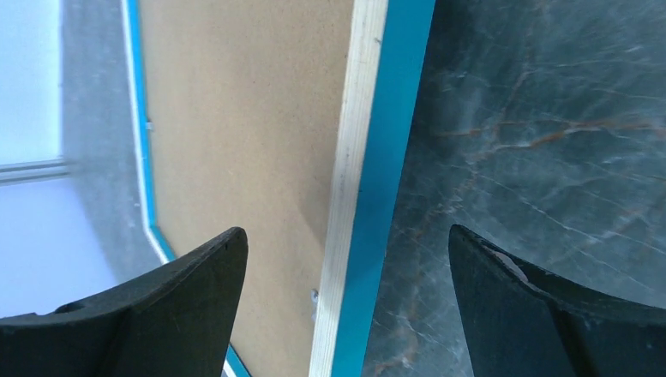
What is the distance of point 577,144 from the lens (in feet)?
0.443

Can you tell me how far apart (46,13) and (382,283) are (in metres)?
0.676

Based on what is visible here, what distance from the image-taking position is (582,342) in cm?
6.1

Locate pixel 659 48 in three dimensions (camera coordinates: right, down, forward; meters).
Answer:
(0.106, -0.046, 0.114)

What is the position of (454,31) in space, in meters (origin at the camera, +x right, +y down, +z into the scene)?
(0.054, -0.069, 0.160)

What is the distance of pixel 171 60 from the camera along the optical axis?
31.1cm

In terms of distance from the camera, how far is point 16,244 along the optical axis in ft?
2.254

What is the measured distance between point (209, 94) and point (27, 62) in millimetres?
566

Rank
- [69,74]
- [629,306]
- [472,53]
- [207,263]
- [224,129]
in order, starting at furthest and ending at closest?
[69,74]
[224,129]
[472,53]
[207,263]
[629,306]

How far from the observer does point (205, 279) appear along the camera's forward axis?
0.107m

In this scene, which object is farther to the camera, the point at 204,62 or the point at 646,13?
the point at 204,62

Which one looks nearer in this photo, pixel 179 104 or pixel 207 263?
pixel 207 263

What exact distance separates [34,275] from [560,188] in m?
0.817

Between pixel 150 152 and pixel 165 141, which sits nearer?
pixel 165 141

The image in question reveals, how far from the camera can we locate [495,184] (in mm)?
160

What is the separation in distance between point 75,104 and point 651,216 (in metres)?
0.731

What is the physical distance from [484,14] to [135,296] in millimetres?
158

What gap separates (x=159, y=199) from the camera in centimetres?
40.9

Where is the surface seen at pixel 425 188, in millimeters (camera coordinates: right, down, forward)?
(47, 0, 185)

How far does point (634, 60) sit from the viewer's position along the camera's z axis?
0.390 feet

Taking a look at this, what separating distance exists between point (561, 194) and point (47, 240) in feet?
2.787

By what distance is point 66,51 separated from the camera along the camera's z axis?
0.592 meters

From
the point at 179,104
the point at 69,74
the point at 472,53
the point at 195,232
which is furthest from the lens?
the point at 69,74
